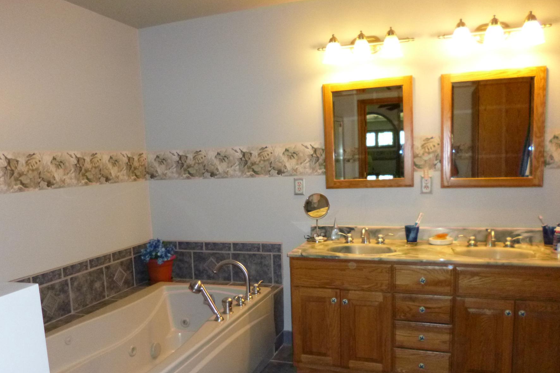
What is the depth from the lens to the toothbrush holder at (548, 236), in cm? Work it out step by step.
Opposite edges: (548, 225), (548, 245)
Actual size across the line of sight ≈ 12.1 cm
Size in pixels = 245 - 225 = 20 px
Focal length ≈ 450 px
Distance = focal length · actual size / size in pixels = 450 · 12.1 / 20 = 272.2 cm
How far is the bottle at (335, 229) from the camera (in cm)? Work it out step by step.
Opposite edges: (334, 218), (338, 239)
Actual size across the line of sight ≈ 14.5 cm
Size in pixels = √((338 - 334)² + (239 - 218)²) = 21 px
Distance = focal length · actual size / size in pixels = 450 · 14.5 / 21 = 310.7 cm
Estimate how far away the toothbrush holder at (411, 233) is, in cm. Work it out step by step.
Opposite edges: (412, 224), (412, 243)
Actual size across the line of sight ≈ 12.4 cm
Size in pixels = 243 - 224 = 19 px
Distance = focal length · actual size / size in pixels = 450 · 12.4 / 19 = 293.7 cm
